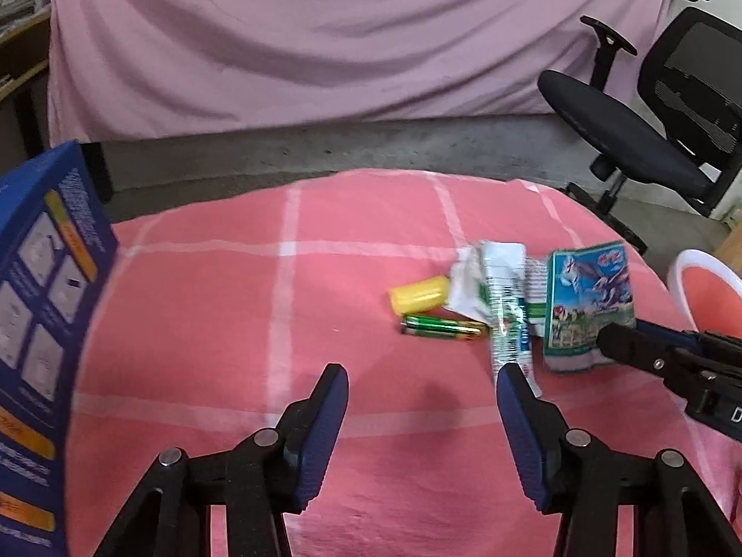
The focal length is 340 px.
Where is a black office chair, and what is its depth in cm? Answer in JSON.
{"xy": [640, 133], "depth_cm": 57.4}
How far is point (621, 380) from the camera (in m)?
0.165
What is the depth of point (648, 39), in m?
0.701
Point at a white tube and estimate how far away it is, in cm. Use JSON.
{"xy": [507, 316], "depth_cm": 15.8}
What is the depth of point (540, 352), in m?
0.169
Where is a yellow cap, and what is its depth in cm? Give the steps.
Pixel: (421, 294)
Edges: (390, 305), (449, 289)
Size in pixels = sqrt((449 - 390)^2 + (305 - 289)^2) = 61 px
Physical size ≈ 3.0 cm
Distance = focal length * physical size / size in pixels = 340 * 3.0 / 61 = 16.7 cm
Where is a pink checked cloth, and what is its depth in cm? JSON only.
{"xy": [362, 255], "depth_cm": 19.0}
